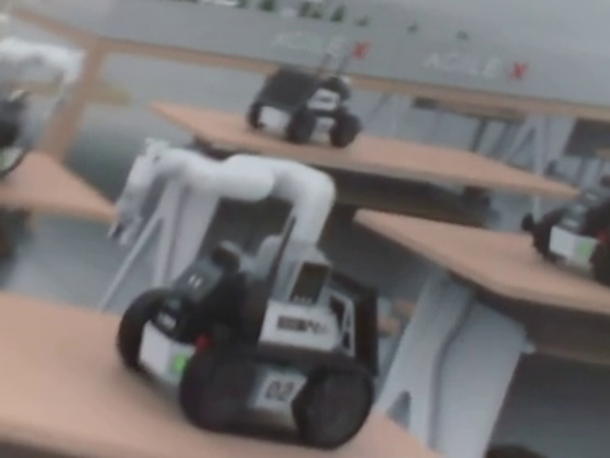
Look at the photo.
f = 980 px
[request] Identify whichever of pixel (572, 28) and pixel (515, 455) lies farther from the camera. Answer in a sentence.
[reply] Pixel (572, 28) is deeper.
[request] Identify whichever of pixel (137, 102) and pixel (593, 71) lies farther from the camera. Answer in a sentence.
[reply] Pixel (137, 102) is deeper.
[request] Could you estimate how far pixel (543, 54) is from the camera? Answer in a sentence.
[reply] The depth is 177 mm.
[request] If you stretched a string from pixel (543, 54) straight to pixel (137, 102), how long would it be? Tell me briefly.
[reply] Approximately 89 mm.
